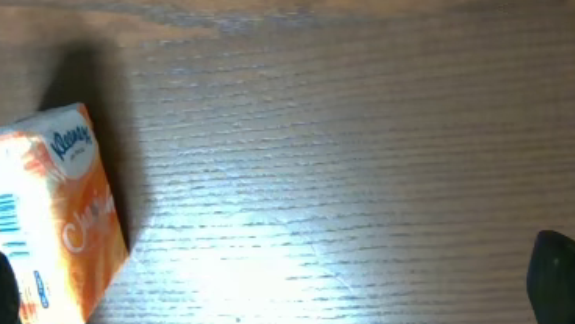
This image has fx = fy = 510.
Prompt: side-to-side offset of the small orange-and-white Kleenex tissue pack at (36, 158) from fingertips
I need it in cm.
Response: It comes to 7.5 centimeters left.

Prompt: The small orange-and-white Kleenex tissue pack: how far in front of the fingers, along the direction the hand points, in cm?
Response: Around 7.4 centimeters to go.

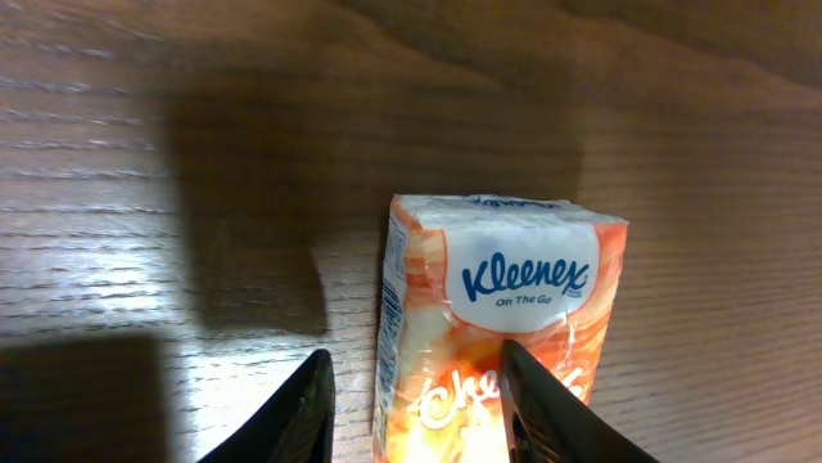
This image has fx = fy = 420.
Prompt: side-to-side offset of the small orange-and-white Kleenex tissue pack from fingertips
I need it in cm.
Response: It comes to 1.9 centimeters right.

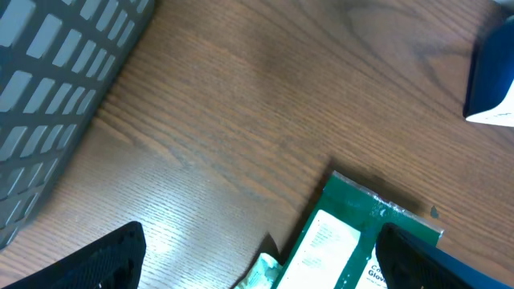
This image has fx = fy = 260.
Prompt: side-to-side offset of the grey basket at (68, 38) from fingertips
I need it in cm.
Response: It comes to 12.2 centimeters left.

